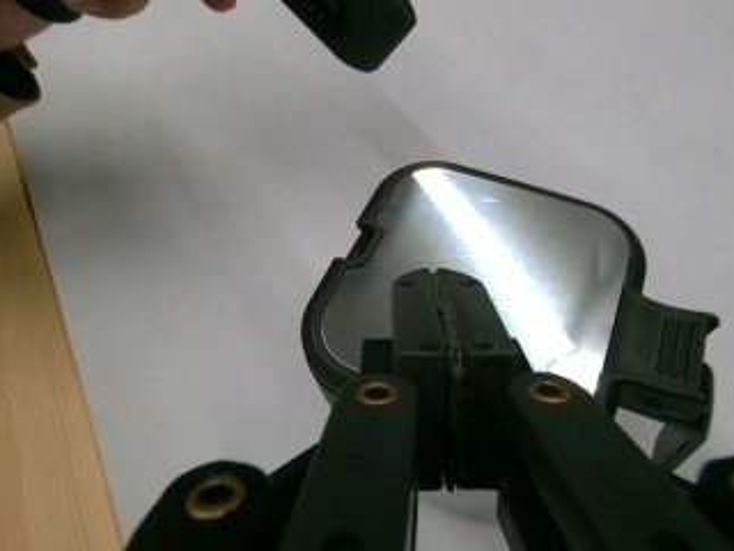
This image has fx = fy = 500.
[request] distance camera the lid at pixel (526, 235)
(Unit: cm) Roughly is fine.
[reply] 12 centimeters
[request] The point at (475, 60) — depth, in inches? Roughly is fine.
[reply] 12 inches
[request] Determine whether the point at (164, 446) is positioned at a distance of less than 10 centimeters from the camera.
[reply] no
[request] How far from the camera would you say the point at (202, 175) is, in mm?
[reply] 276 millimeters
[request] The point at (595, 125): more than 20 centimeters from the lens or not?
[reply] yes
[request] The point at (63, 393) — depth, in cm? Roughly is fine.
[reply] 21 centimeters
